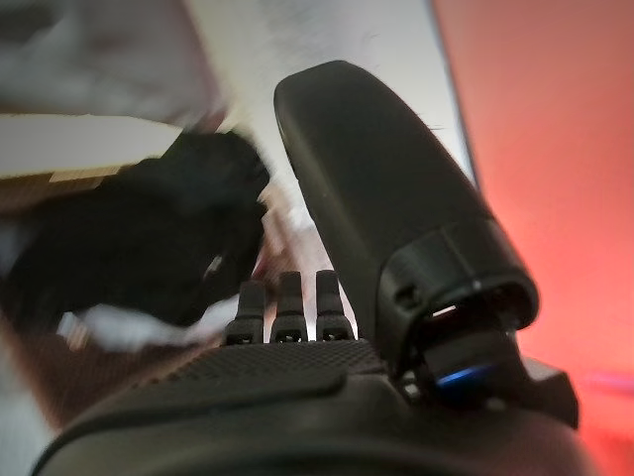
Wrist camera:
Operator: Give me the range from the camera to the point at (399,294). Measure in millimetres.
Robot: 51 millimeters.
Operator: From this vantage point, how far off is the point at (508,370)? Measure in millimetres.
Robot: 48 millimeters.
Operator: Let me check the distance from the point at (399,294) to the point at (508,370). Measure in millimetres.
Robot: 20 millimeters.
